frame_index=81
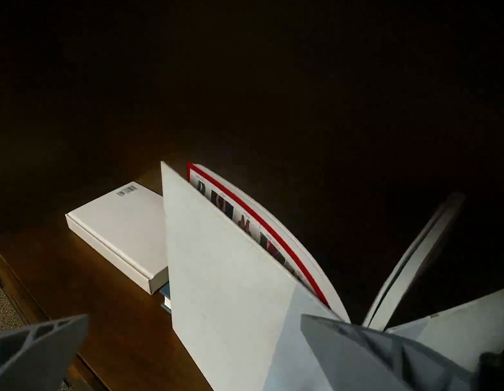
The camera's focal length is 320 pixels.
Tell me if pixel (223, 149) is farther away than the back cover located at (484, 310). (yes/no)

yes

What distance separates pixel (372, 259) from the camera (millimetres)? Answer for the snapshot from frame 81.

378 mm

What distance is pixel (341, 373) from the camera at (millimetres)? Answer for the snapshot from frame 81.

86 mm

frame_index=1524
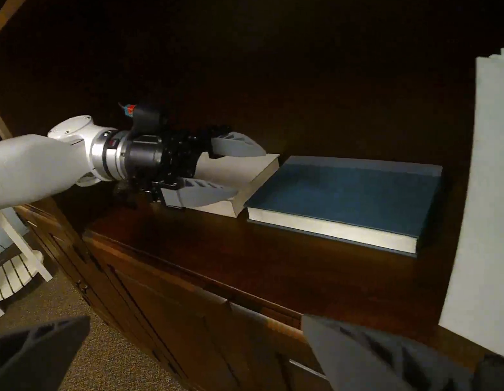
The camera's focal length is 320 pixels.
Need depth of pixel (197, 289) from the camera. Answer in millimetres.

417 mm

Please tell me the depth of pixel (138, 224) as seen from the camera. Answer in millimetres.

581 mm

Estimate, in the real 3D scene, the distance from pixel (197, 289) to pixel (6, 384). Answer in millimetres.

375 mm

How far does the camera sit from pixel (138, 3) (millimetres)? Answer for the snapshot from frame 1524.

564 mm

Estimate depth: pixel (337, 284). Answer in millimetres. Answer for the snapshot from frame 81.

426 mm

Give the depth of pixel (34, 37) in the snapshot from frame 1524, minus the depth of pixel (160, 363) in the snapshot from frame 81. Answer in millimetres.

171 mm

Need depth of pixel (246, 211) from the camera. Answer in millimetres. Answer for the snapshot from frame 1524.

529 mm

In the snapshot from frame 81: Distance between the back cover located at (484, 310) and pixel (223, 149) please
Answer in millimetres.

349 mm

